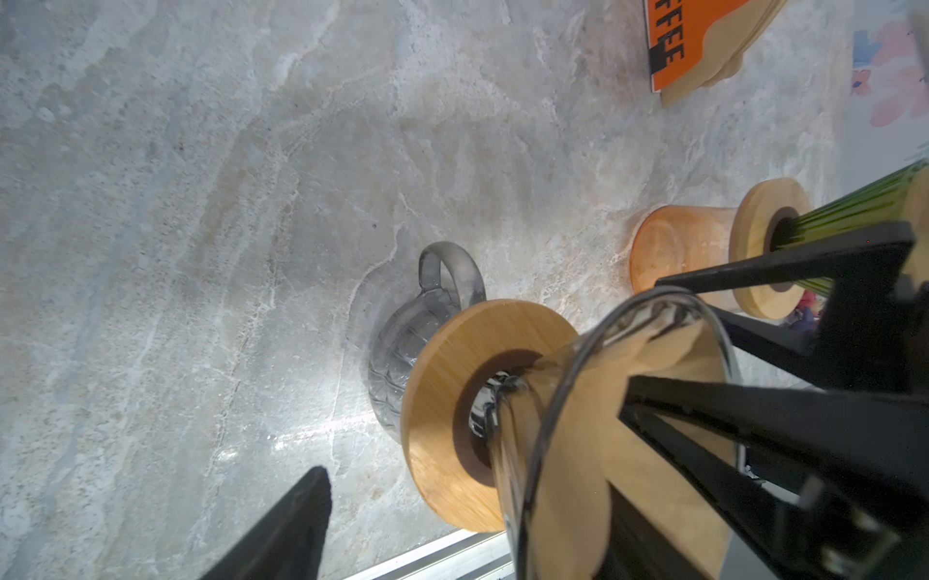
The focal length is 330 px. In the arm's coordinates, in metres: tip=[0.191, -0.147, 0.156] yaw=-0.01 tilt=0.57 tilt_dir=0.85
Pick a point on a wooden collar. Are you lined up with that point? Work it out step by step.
Wooden collar: at (453, 361)
Going straight down, the gripper lands at: (415, 428)
Error right in the image ~ 0.016 m
Error up in the image ~ 0.023 m
Image right, in the arm's axes = (cos(yaw), sin(yaw)) = (cos(-0.01), sin(-0.01)) = (1.000, -0.010)
Image up, in the arm's axes = (-sin(yaw), cos(yaw)) = (0.010, 1.000)
Move = error right * image right + error up * image up = 0.016 * (1.000, -0.010) + 0.023 * (0.010, 1.000) = (0.016, 0.023) m
Goal = tip + move = (0.191, -0.147) + (0.016, 0.023) = (0.207, -0.124) m
Length of the move = sqrt(0.016**2 + 0.023**2) = 0.028 m
Lined up (within 0.02 m)? 0.028 >= 0.02, so no
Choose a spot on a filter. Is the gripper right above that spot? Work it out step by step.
Filter: at (578, 477)
Going straight down, the gripper lands at: (415, 428)
Error right in the image ~ 0.015 m
Error up in the image ~ 0.015 m, after correcting for the viewing angle (in raw pixels, the point is below the landing spot)
Image right, in the arm's axes = (cos(yaw), sin(yaw)) = (cos(-0.01), sin(-0.01)) = (1.000, -0.010)
Image up, in the arm's axes = (-sin(yaw), cos(yaw)) = (0.010, 1.000)
Move = error right * image right + error up * image up = 0.015 * (1.000, -0.010) + 0.015 * (0.010, 1.000) = (0.015, 0.015) m
Goal = tip + move = (0.191, -0.147) + (0.015, 0.015) = (0.206, -0.132) m
Length of the move = sqrt(0.015**2 + 0.015**2) = 0.021 m
Lined up (within 0.02 m)? 0.021 >= 0.02, so no
